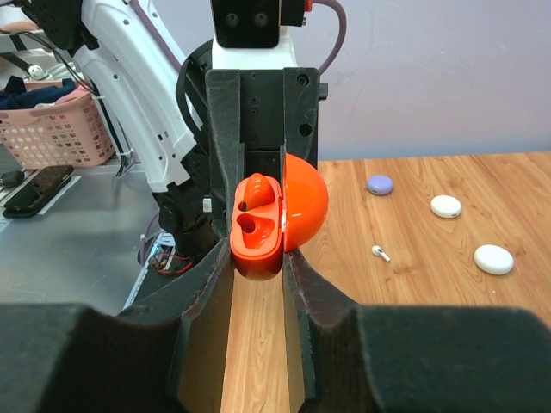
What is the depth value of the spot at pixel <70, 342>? Roughly 3.3 centimetres.
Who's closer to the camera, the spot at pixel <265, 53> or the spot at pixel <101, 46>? The nearer one is the spot at pixel <265, 53>.
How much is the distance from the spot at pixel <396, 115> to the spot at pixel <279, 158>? It comes to 58.7 centimetres.
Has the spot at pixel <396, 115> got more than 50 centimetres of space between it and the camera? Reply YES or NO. YES
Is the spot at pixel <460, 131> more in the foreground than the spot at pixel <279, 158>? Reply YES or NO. NO
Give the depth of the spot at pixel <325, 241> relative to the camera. Maybe 56.2 centimetres.
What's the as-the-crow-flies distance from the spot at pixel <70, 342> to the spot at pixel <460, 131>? It comes to 83.5 centimetres.
